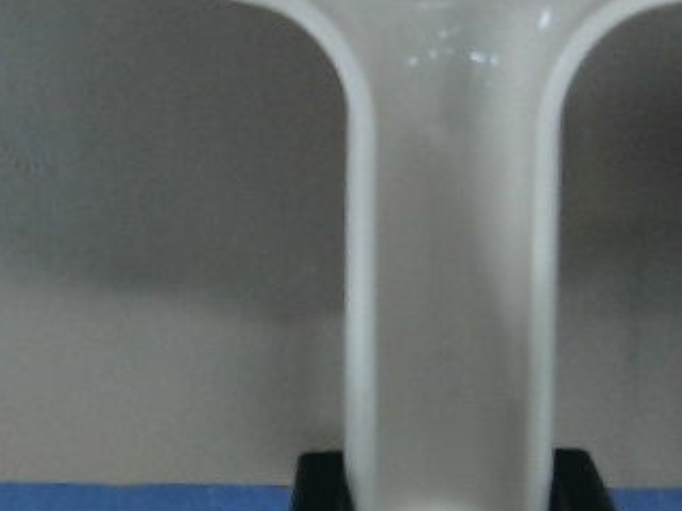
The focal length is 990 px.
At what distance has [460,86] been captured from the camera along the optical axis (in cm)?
15.0

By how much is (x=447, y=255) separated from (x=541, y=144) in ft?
0.071

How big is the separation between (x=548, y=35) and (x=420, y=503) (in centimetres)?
7.3

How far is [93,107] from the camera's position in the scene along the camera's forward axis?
0.705 ft

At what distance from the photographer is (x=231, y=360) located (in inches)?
8.82

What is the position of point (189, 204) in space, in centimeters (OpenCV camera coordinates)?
(-3.3, -1.1, 21.8)

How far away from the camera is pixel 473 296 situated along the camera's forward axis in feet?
0.494

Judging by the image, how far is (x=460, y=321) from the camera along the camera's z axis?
5.93 inches

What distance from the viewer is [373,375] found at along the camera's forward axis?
5.90 inches

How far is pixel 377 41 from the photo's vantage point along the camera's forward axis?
14.8cm

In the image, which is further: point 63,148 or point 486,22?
point 63,148

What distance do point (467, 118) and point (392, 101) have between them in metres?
0.012

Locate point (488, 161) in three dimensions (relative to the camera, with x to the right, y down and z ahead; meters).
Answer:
(0.022, -0.014, 0.150)

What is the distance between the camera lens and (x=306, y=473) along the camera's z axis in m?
0.144

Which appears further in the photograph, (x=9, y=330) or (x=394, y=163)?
(x=9, y=330)

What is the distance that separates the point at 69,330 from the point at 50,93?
0.172 ft

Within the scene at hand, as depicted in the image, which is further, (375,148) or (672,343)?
(672,343)

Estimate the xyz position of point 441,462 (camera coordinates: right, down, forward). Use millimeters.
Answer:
(15, 32, 150)

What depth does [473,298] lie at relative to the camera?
5.93 inches

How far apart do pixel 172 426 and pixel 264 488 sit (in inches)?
1.02

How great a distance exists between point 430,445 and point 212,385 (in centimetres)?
8.7
